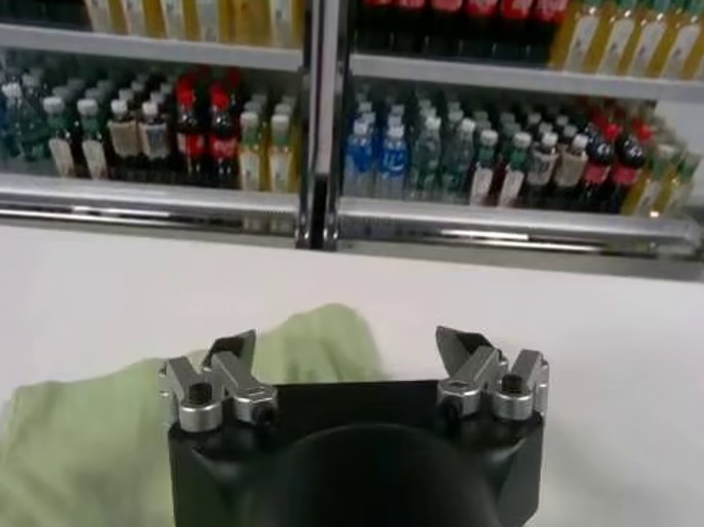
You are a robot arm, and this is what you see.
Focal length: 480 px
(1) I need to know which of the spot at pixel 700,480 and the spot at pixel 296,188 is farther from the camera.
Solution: Ranking the spot at pixel 700,480 and the spot at pixel 296,188 by depth, the farther comes out as the spot at pixel 296,188.
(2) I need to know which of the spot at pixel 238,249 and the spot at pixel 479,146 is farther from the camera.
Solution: Ranking the spot at pixel 238,249 and the spot at pixel 479,146 by depth, the farther comes out as the spot at pixel 479,146.
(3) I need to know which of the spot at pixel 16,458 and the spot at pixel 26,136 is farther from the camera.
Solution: Ranking the spot at pixel 16,458 and the spot at pixel 26,136 by depth, the farther comes out as the spot at pixel 26,136.
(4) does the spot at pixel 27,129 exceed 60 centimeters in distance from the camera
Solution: Yes
